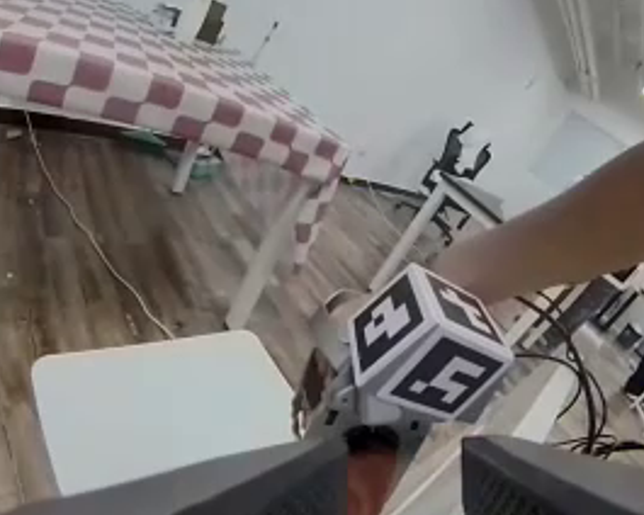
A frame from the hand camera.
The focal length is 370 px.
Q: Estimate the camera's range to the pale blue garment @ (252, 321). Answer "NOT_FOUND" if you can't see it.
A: NOT_FOUND
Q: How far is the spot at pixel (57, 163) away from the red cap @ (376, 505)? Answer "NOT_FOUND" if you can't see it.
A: NOT_FOUND
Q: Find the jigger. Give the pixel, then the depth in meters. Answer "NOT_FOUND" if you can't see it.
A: NOT_FOUND
Q: In this image, which is closer: the checkered table @ (113, 64) or the spot at pixel (511, 32)? Answer "NOT_FOUND" if you can't see it.
A: The checkered table @ (113, 64).
